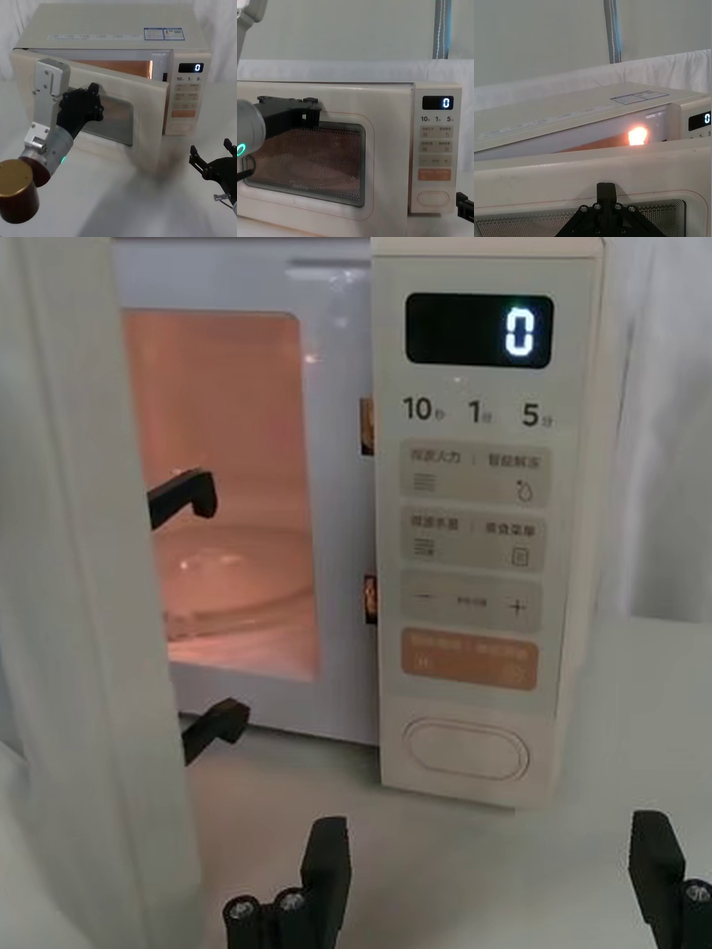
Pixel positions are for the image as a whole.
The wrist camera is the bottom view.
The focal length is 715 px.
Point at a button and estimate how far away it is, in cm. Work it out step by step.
Position in the image: (465, 751)
Endpoints: (402, 738), (528, 759)
Size in the image = √((528 − 402)² + (759 − 738)²) = 128 px
Actual size ≈ 5.7 cm
Distance from the camera = focal length × actual size ÷ size in the image = 715 × 5.7 ÷ 128 = 31.8 cm
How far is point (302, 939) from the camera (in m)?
0.144
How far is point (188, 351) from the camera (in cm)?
60.1
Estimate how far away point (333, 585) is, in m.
0.302
